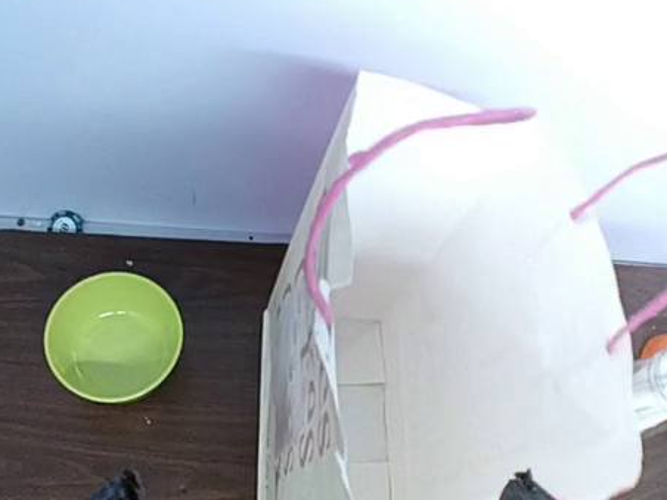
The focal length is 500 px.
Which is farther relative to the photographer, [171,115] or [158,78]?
[171,115]

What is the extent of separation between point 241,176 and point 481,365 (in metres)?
0.278

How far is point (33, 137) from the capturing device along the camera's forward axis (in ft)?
1.263

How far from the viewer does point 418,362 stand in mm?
373

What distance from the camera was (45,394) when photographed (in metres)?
0.362

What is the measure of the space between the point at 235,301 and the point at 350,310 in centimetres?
10.8

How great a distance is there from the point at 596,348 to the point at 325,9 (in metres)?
0.276

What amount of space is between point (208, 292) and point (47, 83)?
9.39 inches

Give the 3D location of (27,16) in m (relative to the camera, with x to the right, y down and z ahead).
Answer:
(-0.224, -0.173, 0.289)

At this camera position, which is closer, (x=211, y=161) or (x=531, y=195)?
(x=531, y=195)

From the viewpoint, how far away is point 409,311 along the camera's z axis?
40.2 centimetres

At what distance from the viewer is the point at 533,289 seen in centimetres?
25.5

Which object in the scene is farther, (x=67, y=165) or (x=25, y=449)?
(x=67, y=165)

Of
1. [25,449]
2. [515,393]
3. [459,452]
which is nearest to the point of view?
[515,393]

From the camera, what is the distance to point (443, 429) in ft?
1.044

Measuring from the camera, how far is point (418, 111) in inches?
9.83

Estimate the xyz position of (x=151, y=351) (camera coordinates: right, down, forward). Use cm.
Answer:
(-15.4, 8.6, 39.4)

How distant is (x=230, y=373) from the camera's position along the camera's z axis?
0.415 m

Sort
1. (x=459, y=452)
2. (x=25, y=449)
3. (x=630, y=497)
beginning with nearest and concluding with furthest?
(x=459, y=452) < (x=25, y=449) < (x=630, y=497)

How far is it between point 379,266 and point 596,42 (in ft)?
0.860

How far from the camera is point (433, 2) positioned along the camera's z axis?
32.1 centimetres

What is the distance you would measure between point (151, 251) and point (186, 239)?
0.125ft

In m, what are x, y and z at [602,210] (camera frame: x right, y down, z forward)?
(0.319, -0.048, 0.529)
